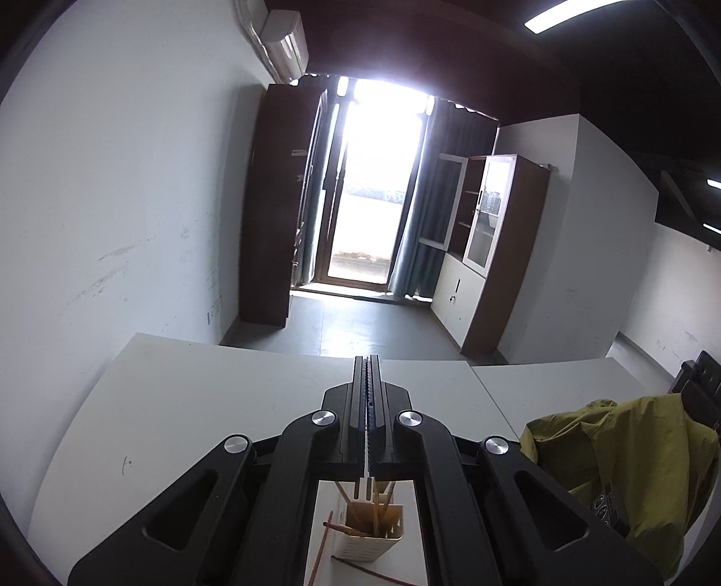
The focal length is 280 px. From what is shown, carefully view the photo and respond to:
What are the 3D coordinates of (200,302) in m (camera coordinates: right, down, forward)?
(-0.950, 0.007, 1.435)

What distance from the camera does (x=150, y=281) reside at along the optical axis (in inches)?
34.56

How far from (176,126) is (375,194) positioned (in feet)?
7.954

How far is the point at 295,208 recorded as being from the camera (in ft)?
6.342

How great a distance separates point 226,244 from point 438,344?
192.7cm

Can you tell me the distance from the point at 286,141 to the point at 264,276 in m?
1.072

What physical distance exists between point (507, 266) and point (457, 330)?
0.749 metres

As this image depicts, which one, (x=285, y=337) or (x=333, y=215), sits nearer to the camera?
(x=285, y=337)

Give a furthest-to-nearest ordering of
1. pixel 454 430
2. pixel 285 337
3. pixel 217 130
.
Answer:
pixel 285 337 → pixel 217 130 → pixel 454 430

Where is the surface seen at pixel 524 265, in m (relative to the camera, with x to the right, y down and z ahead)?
(1.383, -0.301, 2.064)

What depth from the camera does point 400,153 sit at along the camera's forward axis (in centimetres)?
275.2

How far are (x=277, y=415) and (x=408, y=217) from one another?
2730 mm

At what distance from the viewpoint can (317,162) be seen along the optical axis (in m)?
2.549

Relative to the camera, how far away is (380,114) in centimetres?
255.4

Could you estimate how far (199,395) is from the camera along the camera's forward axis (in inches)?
22.73

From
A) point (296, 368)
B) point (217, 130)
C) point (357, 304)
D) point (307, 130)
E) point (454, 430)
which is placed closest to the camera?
point (454, 430)

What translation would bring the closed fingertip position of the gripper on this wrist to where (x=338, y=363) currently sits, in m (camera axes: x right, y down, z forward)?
(-0.070, 0.151, 0.685)

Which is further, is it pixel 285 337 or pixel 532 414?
pixel 285 337

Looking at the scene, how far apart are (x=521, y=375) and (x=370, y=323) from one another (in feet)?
5.842

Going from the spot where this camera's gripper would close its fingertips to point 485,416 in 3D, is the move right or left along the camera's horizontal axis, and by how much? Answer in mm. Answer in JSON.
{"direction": "right", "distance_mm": 341}

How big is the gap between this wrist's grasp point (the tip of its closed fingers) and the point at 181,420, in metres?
0.598

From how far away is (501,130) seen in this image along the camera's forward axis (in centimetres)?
240.5

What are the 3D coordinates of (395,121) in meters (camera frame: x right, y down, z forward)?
(0.368, -1.991, 2.588)

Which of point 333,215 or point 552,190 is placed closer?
point 552,190

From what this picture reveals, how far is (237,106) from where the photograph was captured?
1.226 m

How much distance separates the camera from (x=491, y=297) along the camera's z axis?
7.054 ft

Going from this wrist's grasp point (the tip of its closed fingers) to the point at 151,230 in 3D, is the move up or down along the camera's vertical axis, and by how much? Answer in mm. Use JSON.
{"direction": "up", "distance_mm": 310}
